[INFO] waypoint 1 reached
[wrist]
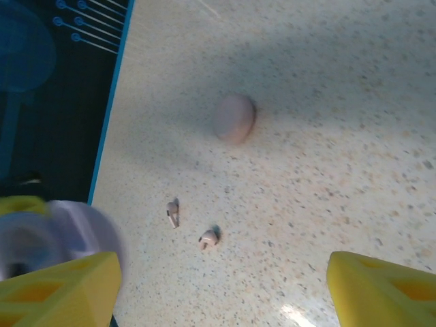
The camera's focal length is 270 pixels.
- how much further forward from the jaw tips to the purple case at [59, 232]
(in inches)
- ~0.3 inches
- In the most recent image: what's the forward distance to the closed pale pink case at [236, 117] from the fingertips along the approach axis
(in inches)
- ~6.8 inches
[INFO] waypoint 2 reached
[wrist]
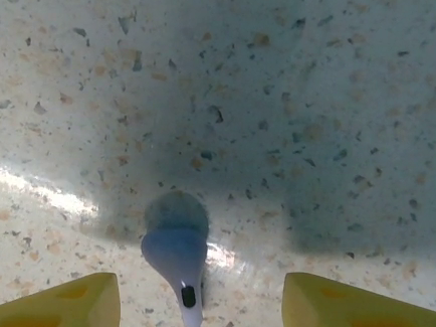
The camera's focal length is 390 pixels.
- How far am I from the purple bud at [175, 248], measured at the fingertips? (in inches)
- ~0.5 inches
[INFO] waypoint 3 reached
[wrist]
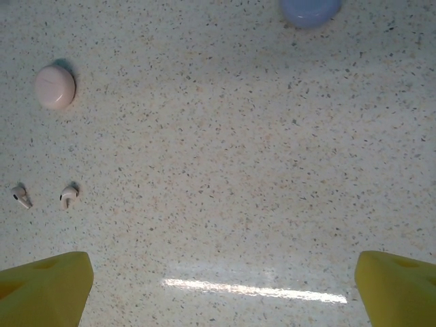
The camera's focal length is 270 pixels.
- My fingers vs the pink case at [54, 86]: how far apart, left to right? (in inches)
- left by 7.3 inches
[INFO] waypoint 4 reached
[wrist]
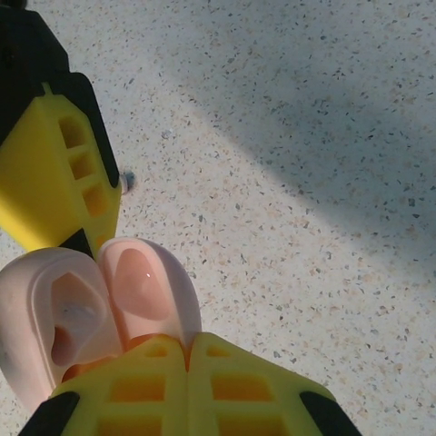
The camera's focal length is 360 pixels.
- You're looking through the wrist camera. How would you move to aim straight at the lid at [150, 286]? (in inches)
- left by 0.4 inches / up by 0.7 inches
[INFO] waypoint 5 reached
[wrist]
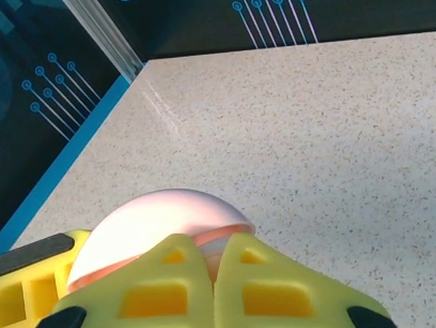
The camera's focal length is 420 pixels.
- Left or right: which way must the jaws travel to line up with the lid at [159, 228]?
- left
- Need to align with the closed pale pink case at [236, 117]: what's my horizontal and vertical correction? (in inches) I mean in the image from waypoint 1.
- right by 0.5 inches / up by 0.1 inches
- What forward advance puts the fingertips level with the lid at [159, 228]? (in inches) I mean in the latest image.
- ~0.4 inches
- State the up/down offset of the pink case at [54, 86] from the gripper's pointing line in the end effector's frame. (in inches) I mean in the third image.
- up by 0.9 inches
